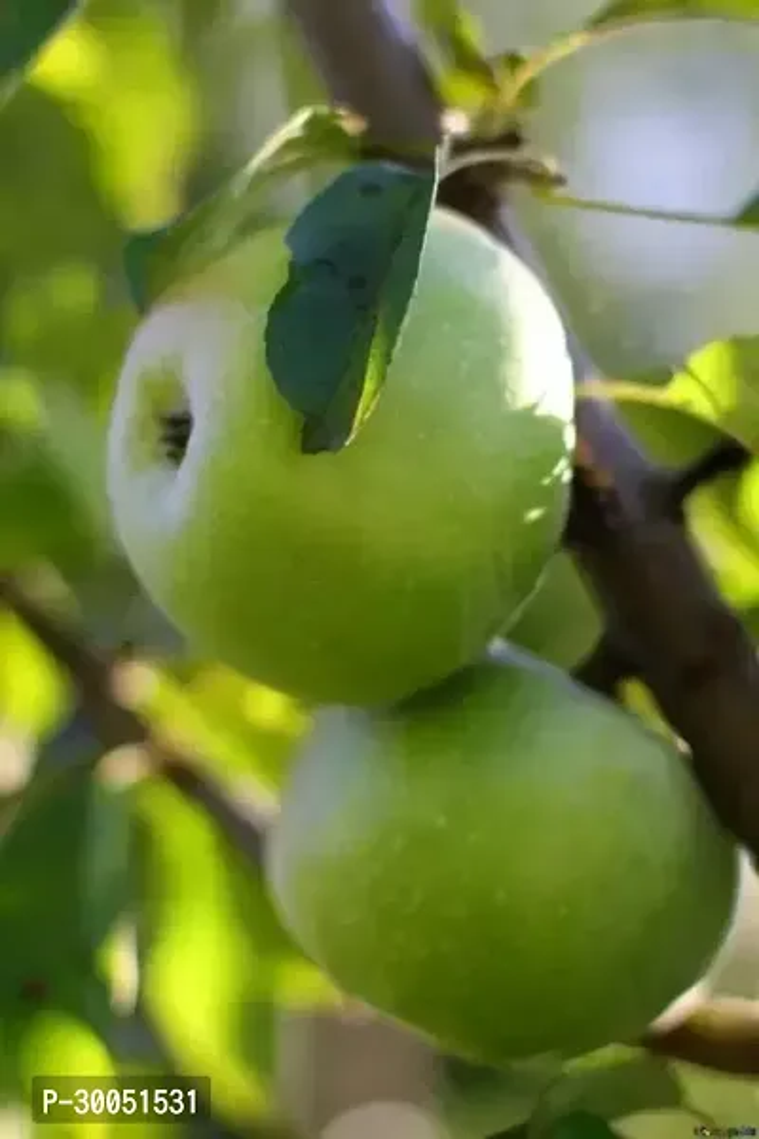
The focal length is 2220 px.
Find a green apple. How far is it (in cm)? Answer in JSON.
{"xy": [363, 507], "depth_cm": 33.3}
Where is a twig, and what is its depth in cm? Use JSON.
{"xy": [708, 469], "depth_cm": 38.1}
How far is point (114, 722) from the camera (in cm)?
48.3
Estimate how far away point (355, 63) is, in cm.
41.3
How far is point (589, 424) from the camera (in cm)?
38.9
